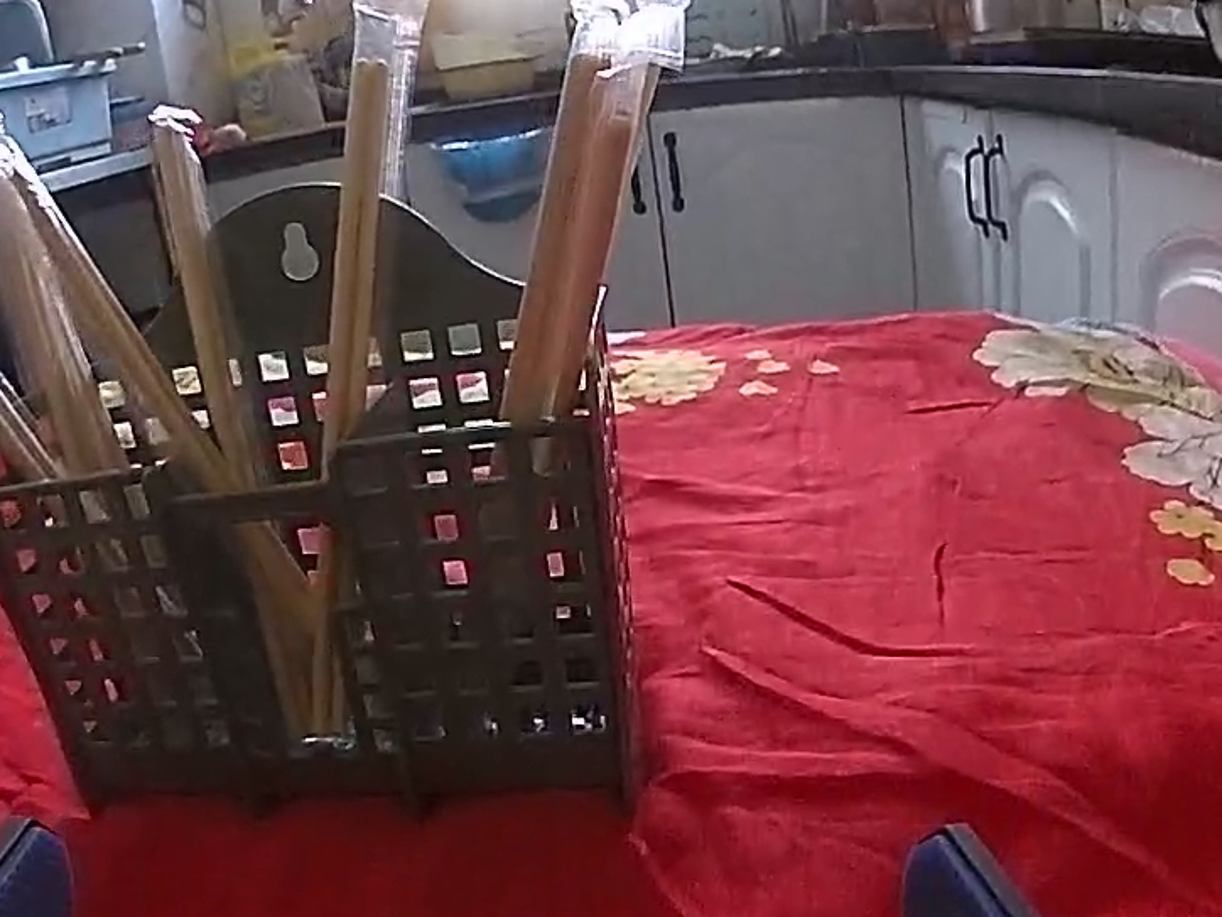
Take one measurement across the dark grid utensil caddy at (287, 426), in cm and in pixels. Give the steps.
True size ≈ 17.8 cm
Opposite edges: (276, 191), (305, 796)
Size in the image = √((305 - 276)² + (796 - 191)²) = 606 px
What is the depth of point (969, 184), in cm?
112.3
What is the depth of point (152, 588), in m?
0.268
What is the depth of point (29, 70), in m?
1.383
